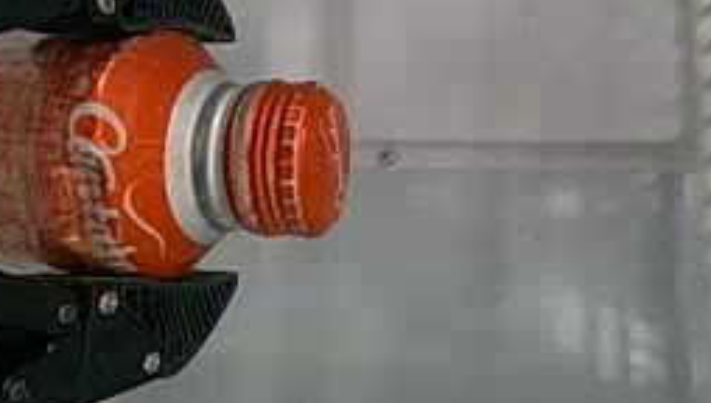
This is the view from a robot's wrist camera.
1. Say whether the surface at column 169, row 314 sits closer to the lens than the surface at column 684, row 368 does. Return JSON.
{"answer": true}
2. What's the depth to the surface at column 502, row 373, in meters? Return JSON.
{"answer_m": 0.29}
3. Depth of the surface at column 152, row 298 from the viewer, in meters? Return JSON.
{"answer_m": 0.15}
